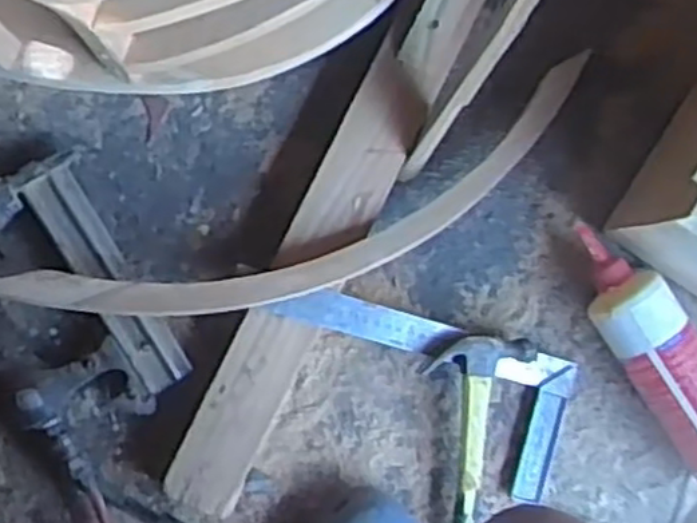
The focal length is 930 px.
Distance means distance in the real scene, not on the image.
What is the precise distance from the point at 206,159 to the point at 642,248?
0.36 meters

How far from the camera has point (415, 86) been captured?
736 mm

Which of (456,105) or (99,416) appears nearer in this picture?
(456,105)

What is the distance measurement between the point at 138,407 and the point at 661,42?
524 millimetres

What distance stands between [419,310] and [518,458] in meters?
0.14

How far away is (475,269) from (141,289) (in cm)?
27.7

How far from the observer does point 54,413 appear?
71.0cm

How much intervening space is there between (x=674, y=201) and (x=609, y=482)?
0.812ft

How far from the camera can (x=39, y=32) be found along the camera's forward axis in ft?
1.90

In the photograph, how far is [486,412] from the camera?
0.74 meters

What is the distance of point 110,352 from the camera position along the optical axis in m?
0.72

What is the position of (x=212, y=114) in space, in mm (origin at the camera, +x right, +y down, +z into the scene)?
(-112, -121, 762)

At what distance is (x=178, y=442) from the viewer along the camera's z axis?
727 millimetres

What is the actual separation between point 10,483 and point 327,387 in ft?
0.86

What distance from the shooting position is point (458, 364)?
735 millimetres

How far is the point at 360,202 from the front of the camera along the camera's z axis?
0.73 meters

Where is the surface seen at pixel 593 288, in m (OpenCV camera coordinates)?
(0.197, 0.022, 0.747)

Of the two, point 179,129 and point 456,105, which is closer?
point 456,105

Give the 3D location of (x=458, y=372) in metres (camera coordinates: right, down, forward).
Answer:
(0.088, 0.089, 0.747)

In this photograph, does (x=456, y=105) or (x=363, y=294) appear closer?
(x=456, y=105)

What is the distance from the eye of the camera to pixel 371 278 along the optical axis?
0.77m
